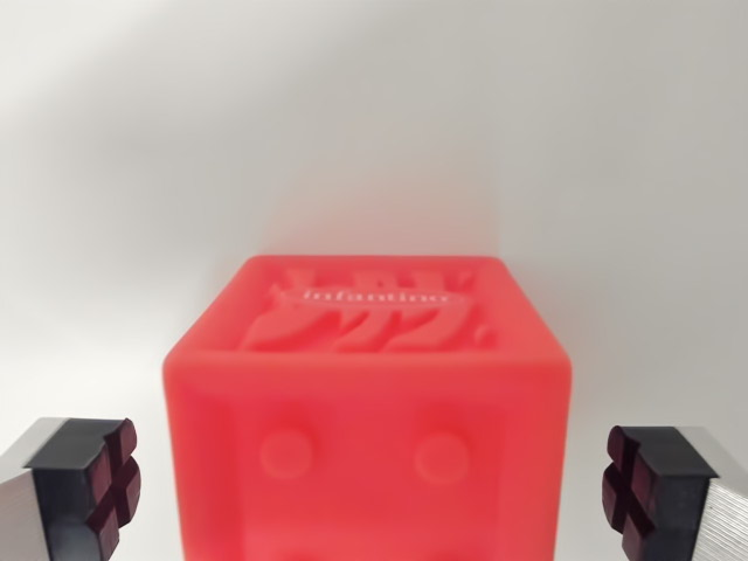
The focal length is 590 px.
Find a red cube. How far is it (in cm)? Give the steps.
Position in the image: (369, 406)
Opposite edges: (168, 408), (567, 408)
Size in the image = 567 − 168 = 399 px
Physical size ≈ 5.3 cm
Distance from the camera = focal length × physical size / size in the image = 590 × 5.3 / 399 = 7.8 cm
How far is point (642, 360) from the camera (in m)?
0.130
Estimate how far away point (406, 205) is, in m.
0.120
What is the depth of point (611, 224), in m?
0.121
